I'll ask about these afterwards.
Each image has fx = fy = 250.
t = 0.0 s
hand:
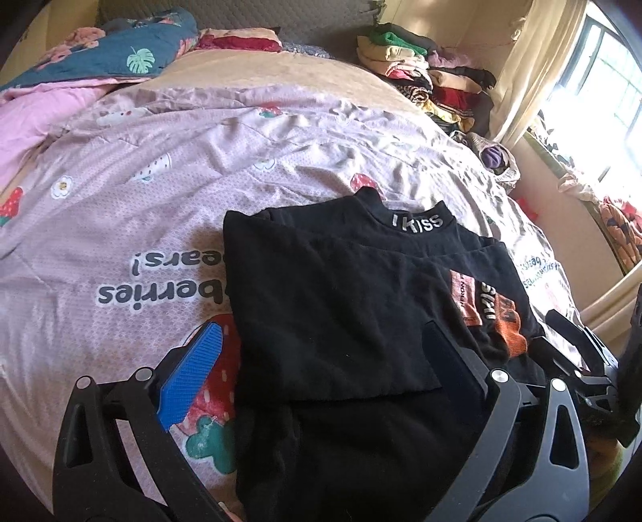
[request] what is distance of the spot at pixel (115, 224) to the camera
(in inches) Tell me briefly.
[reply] That's 7.0 inches.
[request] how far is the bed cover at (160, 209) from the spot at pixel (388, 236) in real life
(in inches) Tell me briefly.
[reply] Approximately 9.5 inches.
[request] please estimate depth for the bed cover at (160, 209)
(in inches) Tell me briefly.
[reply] That's 8.1 inches.
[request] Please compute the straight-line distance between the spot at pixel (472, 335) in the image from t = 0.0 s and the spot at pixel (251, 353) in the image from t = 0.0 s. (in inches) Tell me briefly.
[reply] About 8.2 inches, straight-line.
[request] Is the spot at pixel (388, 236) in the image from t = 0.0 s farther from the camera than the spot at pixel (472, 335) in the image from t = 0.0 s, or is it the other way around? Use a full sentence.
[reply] That would be the spot at pixel (388, 236) in the image from t = 0.0 s.
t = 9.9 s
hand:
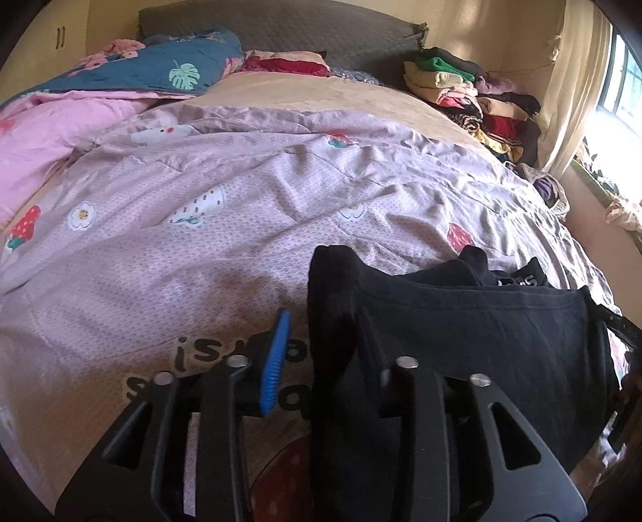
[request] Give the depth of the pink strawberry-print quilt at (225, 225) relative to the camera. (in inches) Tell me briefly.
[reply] Looks like 7.7 inches.
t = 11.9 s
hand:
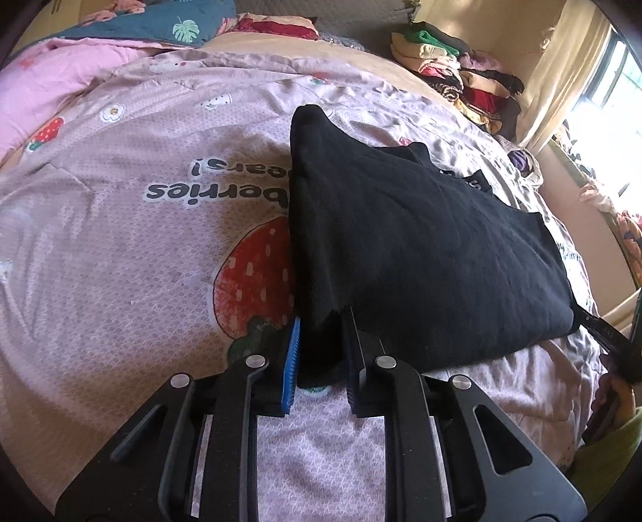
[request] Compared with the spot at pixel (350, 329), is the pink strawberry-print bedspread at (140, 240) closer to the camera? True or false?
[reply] false
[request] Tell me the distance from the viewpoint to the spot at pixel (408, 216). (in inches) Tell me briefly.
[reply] The spot at pixel (408, 216) sits about 7.0 inches away.
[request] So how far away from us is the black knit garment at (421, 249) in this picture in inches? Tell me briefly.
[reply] Roughly 6.3 inches.
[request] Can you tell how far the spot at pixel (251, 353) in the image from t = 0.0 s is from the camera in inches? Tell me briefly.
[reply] Roughly 5.8 inches from the viewpoint.
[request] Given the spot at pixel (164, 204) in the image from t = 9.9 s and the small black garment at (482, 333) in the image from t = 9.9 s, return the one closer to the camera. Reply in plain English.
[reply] The small black garment at (482, 333) in the image from t = 9.9 s, by the look of it.
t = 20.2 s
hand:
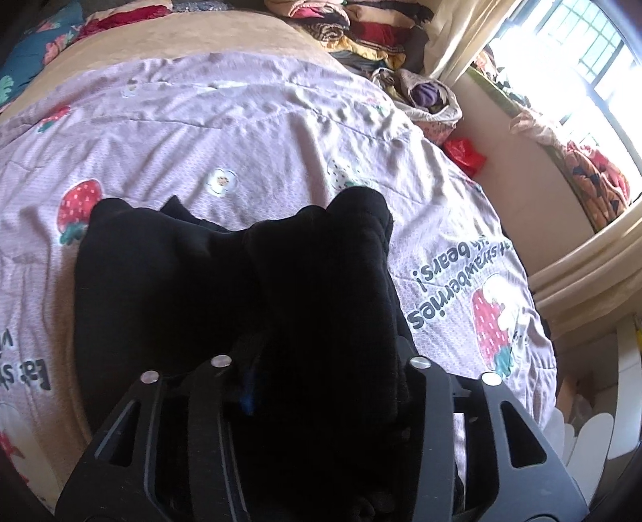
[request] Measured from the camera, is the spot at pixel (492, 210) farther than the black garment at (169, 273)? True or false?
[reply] true
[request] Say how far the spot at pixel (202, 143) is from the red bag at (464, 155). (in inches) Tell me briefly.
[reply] Looks like 56.0 inches.
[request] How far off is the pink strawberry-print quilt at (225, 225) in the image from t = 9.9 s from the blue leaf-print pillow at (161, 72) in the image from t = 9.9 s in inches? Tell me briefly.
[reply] It's about 24.7 inches.
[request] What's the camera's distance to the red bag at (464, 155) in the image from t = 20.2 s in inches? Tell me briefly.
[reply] Roughly 46.0 inches from the viewpoint.
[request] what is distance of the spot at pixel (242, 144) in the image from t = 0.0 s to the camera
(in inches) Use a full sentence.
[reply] The camera is 12.2 inches from the spot at pixel (242, 144) in the image from t = 0.0 s.
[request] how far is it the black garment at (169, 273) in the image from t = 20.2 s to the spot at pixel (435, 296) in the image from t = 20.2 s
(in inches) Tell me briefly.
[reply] That's roughly 9.0 inches.
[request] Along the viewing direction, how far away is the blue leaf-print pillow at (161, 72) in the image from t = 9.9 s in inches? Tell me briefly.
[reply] 16.6 inches, roughly.
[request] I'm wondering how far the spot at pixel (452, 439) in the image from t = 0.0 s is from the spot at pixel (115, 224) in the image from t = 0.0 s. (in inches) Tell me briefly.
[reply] I get 14.1 inches.
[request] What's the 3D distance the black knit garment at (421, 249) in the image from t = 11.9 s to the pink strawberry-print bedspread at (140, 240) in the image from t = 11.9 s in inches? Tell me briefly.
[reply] I'd say 7.5 inches.
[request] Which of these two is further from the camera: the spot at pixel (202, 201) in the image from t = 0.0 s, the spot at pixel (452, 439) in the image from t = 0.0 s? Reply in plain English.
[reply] The spot at pixel (202, 201) in the image from t = 0.0 s, by depth.
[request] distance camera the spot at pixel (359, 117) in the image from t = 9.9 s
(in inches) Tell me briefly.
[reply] About 15.1 inches.
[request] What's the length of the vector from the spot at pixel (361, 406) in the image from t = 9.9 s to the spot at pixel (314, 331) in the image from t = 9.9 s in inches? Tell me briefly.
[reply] Approximately 1.8 inches.
